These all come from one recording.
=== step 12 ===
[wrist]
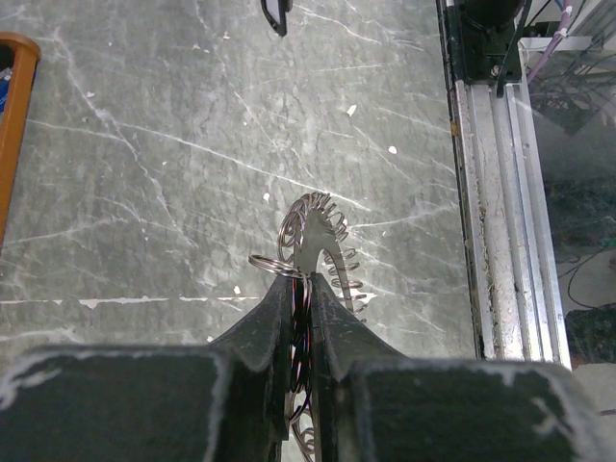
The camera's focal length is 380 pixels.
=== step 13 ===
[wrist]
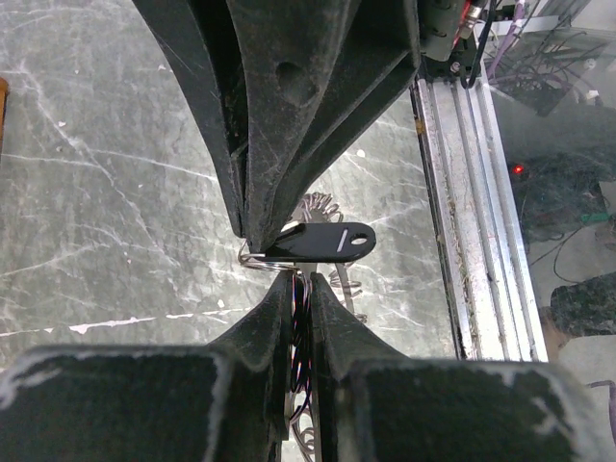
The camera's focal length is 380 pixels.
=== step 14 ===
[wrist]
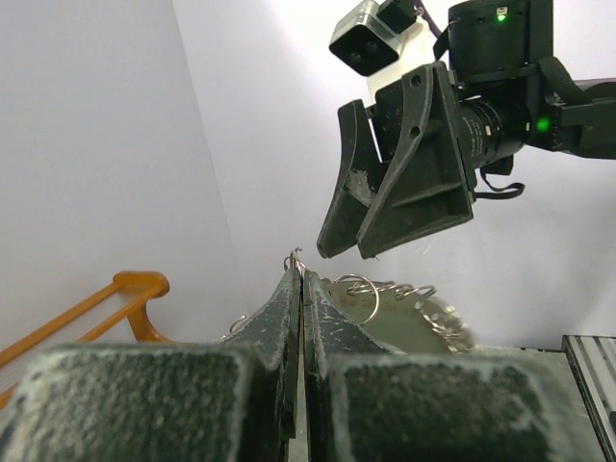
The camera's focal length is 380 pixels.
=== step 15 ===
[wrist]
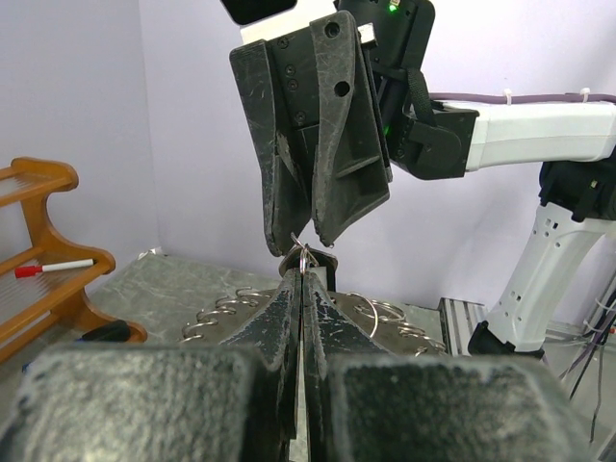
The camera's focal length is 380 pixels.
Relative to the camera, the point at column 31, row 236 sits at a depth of 60.3 centimetres.
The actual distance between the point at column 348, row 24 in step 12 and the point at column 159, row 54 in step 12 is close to 25.1 centimetres.
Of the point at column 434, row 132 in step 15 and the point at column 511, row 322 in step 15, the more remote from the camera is the point at column 511, row 322 in step 15.
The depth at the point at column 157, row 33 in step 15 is 76.2 centimetres.
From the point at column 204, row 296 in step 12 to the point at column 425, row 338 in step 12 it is 24.3 centimetres.
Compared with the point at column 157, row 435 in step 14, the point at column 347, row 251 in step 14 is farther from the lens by 80.0 centimetres.
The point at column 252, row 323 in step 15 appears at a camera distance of 9.4 centimetres.
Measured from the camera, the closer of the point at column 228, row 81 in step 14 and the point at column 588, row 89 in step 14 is the point at column 588, row 89 in step 14.
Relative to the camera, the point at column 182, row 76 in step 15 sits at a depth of 78.8 centimetres.
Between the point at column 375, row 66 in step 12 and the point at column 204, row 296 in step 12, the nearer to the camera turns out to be the point at column 204, row 296 in step 12.
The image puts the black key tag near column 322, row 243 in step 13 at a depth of 13.4 centimetres.
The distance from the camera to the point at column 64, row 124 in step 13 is 48.2 centimetres.
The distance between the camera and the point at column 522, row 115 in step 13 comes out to 46.8 centimetres.
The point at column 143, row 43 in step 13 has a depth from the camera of 50.4 centimetres.
